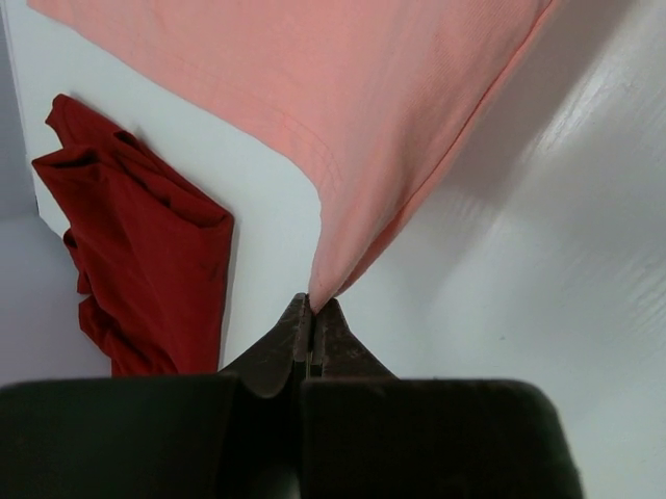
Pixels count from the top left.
What depth would a depth sensor at the camera report for the spot at (x=104, y=19) in cm? 30.5
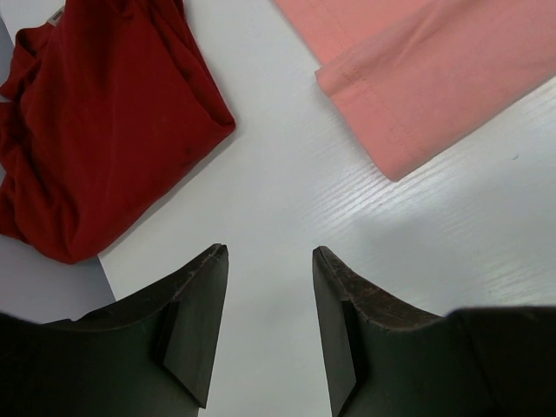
What depth would a depth sensor at the camera report for the spot at (x=191, y=18) in cm? 28.1
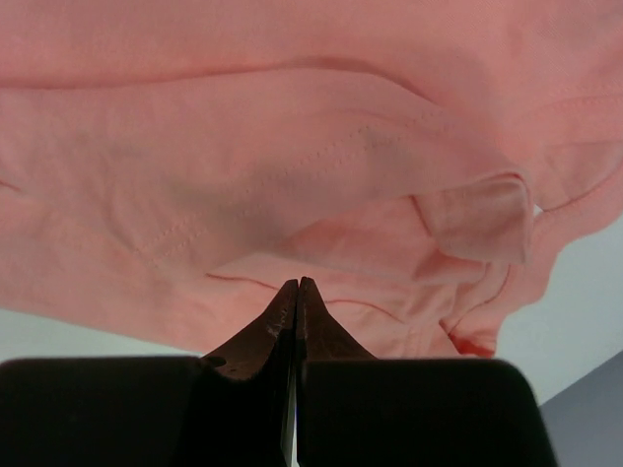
What depth would a depth sensor at the camera report for the spot at (x=38, y=210) in cm? 14.6
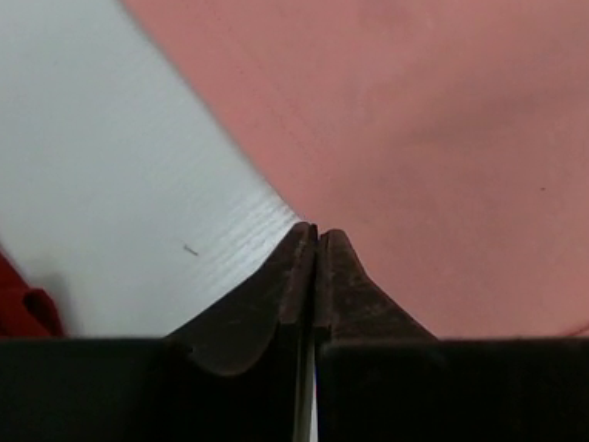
What depth would a depth sensor at the camera report for the spot at (x=127, y=17) in cm? 23.8
